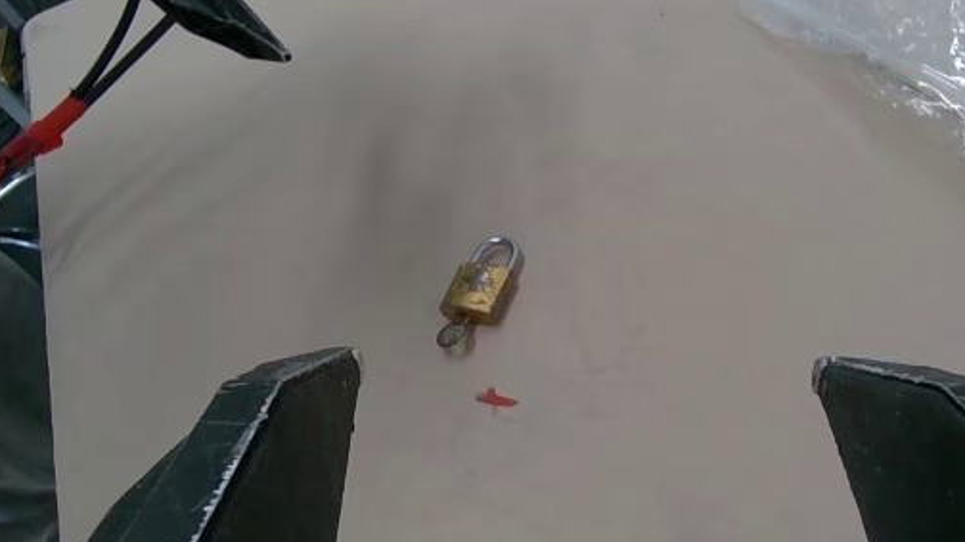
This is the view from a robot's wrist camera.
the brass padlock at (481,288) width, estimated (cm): 2.3
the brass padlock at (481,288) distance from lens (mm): 289
